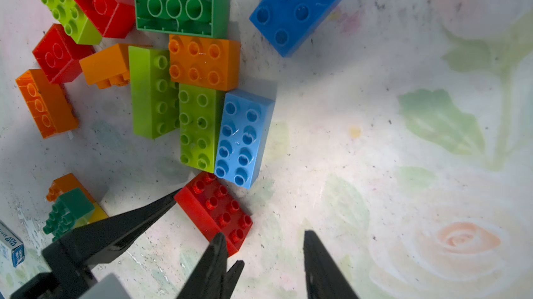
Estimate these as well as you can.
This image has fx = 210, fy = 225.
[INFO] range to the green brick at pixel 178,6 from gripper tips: 5.7 inches.
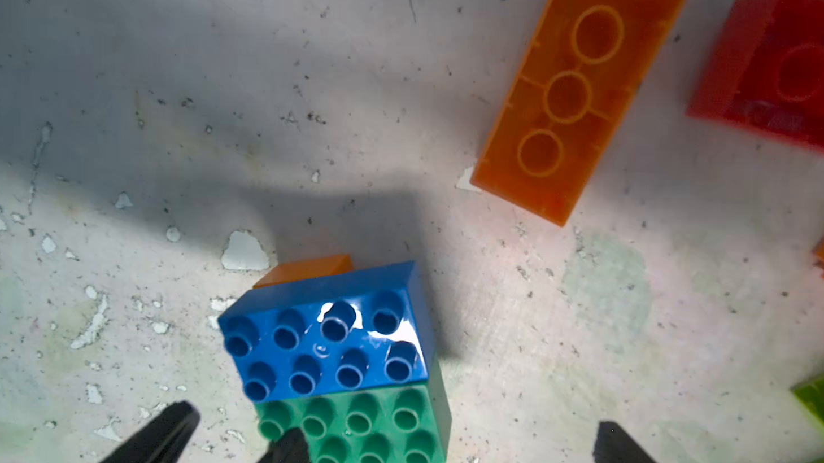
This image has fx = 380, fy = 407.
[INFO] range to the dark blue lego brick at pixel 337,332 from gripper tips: 1.7 inches.
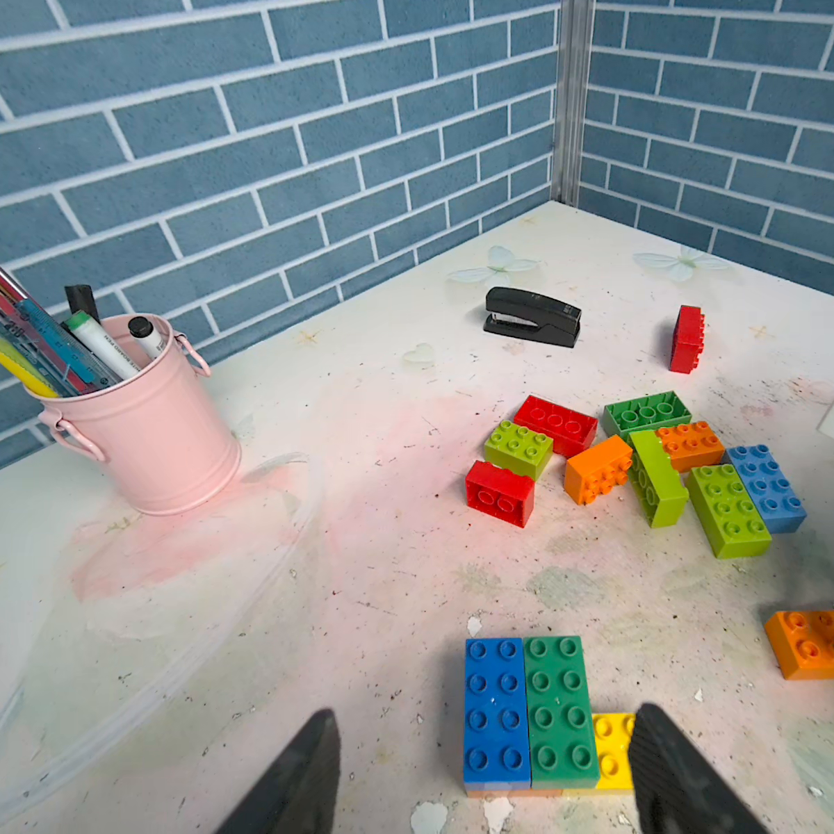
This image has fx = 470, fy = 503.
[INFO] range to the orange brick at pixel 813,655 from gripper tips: 10.1 inches.
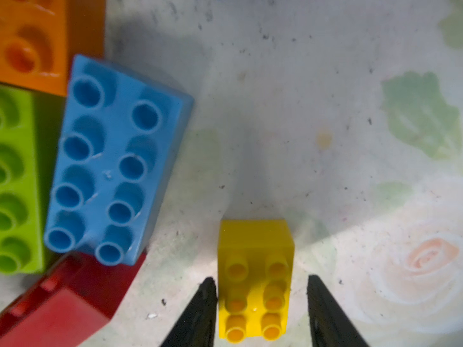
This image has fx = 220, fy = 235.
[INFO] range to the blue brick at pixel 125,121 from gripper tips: 3.2 inches.
